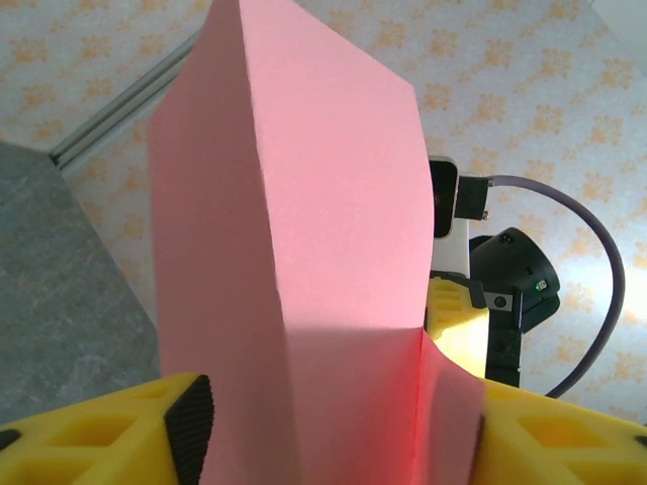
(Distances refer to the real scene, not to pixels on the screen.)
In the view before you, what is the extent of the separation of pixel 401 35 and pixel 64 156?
69.8cm

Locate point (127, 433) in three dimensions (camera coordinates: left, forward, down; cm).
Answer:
(3.1, 6.4, 3.1)

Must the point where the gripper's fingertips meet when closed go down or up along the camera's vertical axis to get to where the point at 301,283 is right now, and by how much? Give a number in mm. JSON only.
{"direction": "up", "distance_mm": 25}

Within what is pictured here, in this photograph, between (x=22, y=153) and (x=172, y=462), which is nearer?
(x=172, y=462)

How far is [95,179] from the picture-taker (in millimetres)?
812

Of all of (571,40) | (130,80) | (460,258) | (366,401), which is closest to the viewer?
(366,401)

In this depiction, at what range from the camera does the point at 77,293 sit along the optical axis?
604 millimetres

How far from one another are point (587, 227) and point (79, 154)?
980mm

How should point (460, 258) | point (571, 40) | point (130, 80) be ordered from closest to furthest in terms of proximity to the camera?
point (460, 258), point (571, 40), point (130, 80)

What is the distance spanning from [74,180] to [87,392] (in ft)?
1.601

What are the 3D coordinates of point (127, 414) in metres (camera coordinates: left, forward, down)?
(0.034, 0.070, 0.030)

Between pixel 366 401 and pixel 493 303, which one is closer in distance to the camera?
pixel 366 401

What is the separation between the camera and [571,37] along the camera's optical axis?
683mm

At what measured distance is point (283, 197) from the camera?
9.8 centimetres

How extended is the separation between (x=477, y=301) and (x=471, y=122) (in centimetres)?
63.1

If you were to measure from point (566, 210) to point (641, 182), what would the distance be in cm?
12.6

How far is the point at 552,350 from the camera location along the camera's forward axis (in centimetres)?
71.7

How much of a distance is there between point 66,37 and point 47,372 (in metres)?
0.480

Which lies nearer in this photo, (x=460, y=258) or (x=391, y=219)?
(x=391, y=219)

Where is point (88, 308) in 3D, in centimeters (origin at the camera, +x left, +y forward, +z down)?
(35.2, 60.4, 10.0)

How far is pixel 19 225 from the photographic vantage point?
0.582m

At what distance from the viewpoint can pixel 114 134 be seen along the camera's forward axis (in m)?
0.799

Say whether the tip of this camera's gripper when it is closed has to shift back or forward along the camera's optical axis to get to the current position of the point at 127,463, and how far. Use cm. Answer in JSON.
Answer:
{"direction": "back", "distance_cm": 3.7}

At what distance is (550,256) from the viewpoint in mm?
707

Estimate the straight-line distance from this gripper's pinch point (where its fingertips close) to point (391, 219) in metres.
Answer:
0.055

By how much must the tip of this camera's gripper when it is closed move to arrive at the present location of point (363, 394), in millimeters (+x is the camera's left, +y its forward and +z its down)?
(-11, 10, 5)

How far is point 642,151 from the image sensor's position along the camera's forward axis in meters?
0.675
